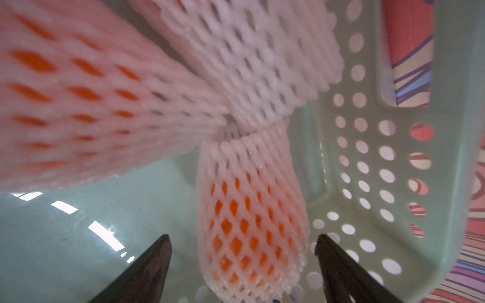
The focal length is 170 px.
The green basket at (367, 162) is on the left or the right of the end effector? Right, that's it.
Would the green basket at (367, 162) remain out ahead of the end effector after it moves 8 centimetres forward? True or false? false
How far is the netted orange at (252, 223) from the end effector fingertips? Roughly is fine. That's about 3 centimetres.
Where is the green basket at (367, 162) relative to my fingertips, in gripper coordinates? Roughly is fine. Move the gripper 8 centimetres to the right, 3 centimetres up and 4 centimetres forward.
